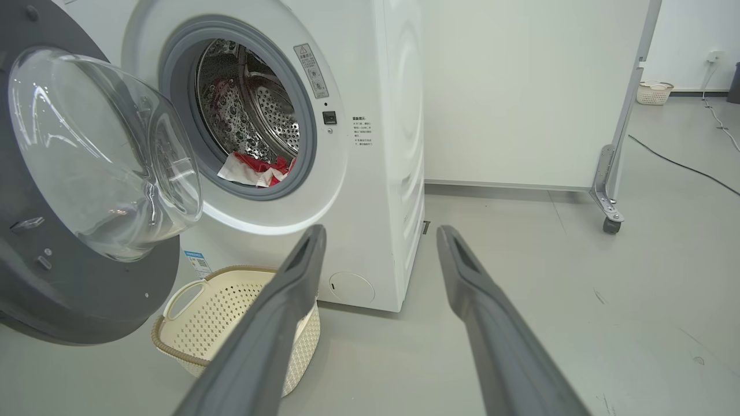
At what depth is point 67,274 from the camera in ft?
0.883

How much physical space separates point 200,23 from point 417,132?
47.6 cm

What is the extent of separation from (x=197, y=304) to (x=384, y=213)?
0.449 meters

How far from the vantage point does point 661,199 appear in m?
1.035

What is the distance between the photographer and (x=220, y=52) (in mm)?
622

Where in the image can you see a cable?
(681, 165)

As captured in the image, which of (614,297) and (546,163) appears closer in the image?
(614,297)

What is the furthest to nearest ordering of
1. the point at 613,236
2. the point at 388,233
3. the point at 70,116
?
the point at 613,236 → the point at 388,233 → the point at 70,116

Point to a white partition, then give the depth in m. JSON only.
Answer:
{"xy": [520, 86], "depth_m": 0.865}

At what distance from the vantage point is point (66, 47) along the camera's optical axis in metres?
0.338

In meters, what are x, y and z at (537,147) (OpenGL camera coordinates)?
(0.561, 0.278, -0.954)

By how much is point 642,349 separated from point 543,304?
19.6 cm

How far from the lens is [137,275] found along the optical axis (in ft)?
1.250

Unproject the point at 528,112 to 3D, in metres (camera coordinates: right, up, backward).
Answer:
(0.501, 0.373, -0.901)

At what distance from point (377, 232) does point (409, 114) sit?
260mm

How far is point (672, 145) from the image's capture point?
57.17 inches

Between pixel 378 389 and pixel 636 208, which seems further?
pixel 636 208

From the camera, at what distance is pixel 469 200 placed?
1162mm

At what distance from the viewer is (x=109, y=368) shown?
63.4cm
